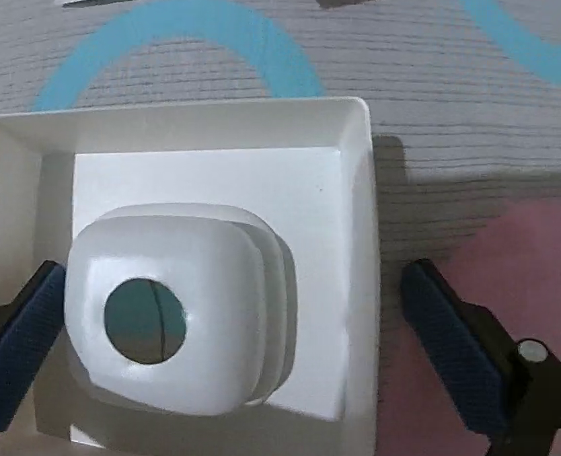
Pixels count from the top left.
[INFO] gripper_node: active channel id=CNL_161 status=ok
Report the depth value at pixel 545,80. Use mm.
115mm
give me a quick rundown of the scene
A white open-top tray sits on a ribbed grey surface with blue arcs and a pink patch. Inside it is a rounded white piece with a circular opening showing teal. Dark gripper fingers with blue pads come in from the left and right edges.
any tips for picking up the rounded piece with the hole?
Close the fingers gently on opposite sides of it and lift straight up so it clears the walls around it.
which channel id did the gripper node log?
CNL_161
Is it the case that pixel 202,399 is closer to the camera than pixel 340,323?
yes
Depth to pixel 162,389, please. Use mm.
84mm
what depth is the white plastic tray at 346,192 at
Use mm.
110mm
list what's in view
white tray, rounded white piece, gripper fingers, patterned surface
